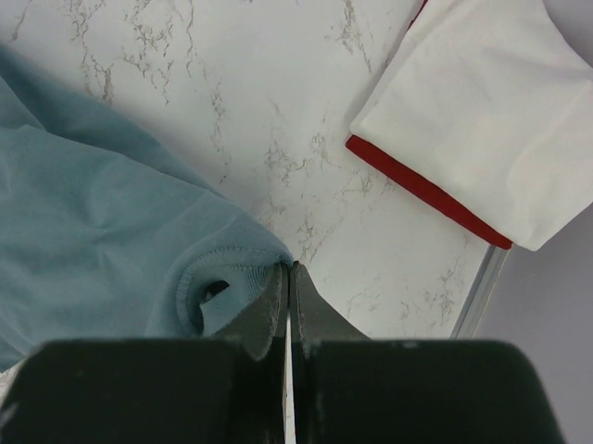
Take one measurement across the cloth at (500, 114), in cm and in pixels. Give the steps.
Real span ≈ 21.8 cm
Edges: (441, 210), (554, 28)
Span in the image = √((554 - 441)² + (210 - 28)²) = 214 px
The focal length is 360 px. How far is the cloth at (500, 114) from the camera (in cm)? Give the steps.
Depth = focal length · real span / span in the image = 360 · 21.8 / 214 = 36.7 cm
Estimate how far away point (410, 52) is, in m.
0.343
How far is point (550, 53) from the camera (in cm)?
36.4
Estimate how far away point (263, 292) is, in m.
0.110
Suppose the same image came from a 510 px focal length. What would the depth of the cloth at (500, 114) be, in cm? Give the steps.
Depth = focal length · real span / span in the image = 510 · 21.8 / 214 = 52.0 cm
